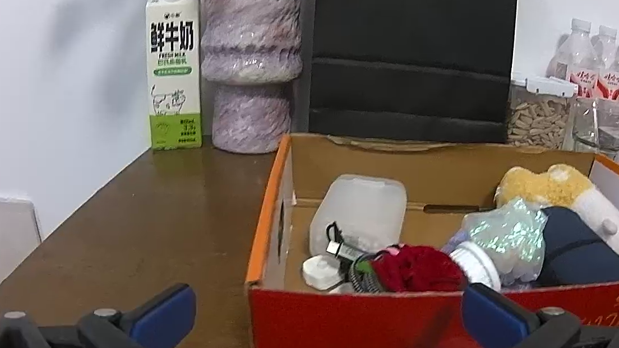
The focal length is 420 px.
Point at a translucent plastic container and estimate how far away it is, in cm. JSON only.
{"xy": [361, 212], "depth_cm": 31.0}
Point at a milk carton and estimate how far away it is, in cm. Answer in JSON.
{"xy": [174, 66], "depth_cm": 52.0}
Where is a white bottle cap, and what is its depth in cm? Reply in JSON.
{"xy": [474, 264], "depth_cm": 23.5}
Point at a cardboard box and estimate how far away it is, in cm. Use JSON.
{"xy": [446, 335], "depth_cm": 17.6}
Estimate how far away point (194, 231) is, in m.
0.354
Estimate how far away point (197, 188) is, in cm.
44.1
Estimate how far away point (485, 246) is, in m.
0.252
